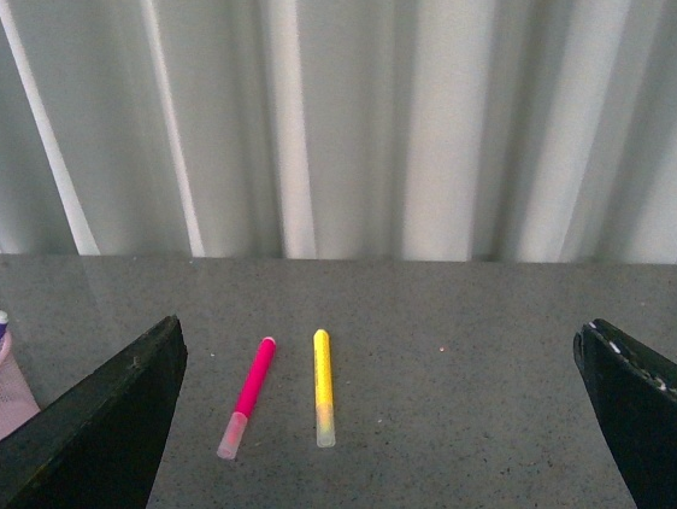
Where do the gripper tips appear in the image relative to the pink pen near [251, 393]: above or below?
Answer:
Above
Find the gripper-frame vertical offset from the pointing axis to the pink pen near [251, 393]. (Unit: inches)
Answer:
down by 11.3
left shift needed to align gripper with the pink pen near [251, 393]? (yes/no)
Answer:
Yes
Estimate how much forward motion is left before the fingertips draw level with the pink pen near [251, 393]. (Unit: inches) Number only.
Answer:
9.0
